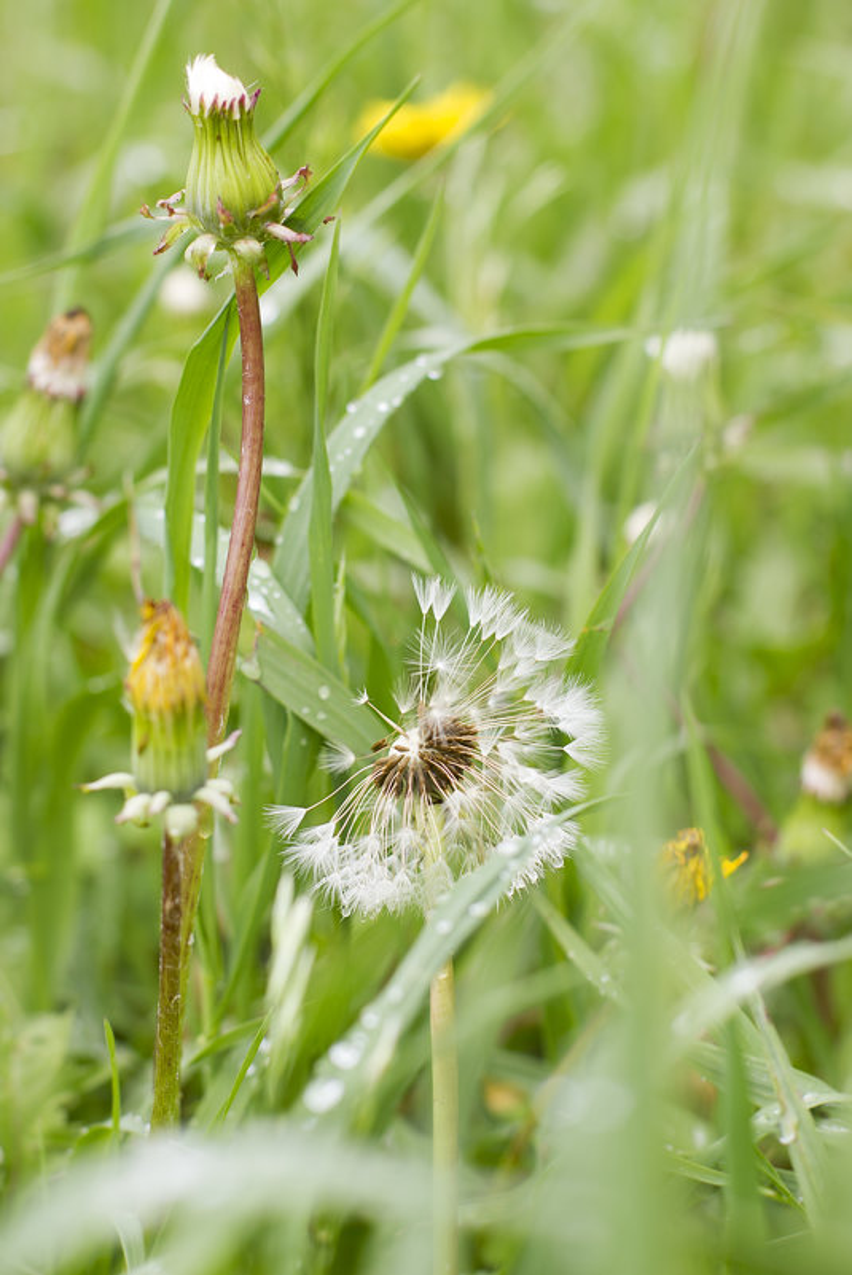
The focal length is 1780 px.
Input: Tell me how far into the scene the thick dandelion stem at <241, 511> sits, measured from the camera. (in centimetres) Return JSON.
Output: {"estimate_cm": 21.0}
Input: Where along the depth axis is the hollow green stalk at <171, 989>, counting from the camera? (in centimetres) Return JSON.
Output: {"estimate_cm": 21.0}
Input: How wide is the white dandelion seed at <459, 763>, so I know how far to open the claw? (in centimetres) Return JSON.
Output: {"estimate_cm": 4.4}
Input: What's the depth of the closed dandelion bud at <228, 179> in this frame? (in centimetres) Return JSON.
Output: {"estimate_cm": 20.1}
